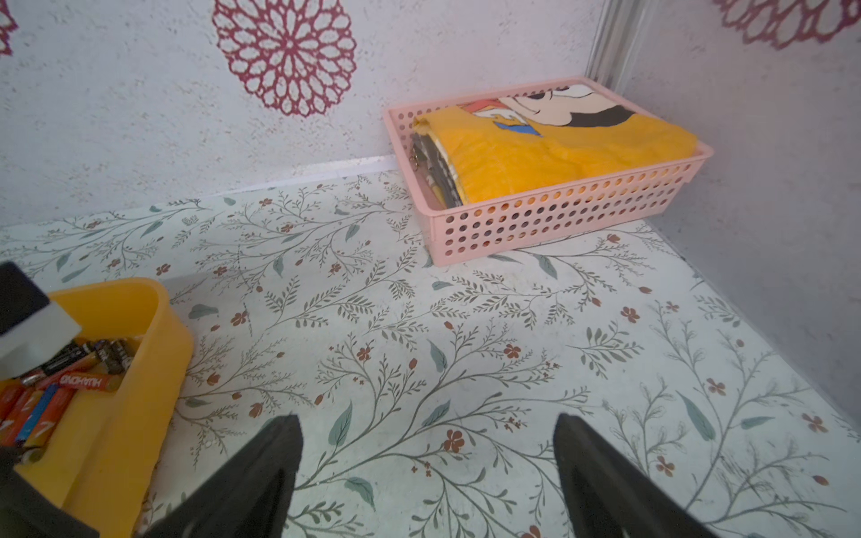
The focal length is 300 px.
Prompt: How far forward until the jaws are level with the pink lattice basket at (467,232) (m)? No need to be exact. Just the number.
Response: 0.24

Prompt: What's the approach distance from the fingertips to the orange battery at (85,382) (m)? No need to be exact. Just the number.
Response: 0.13

Prompt: For the next grasp on the orange battery at (85,382), shift left or shift right?
Response: left

Prompt: Is the gripper more to the left than the pink lattice basket is? Answer yes or no.
Response: Yes

Prompt: How far does the TCP still need to travel forward to reach the level of the bare floral table cover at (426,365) (m)? No need to be exact. Just the number.
Response: 0.15

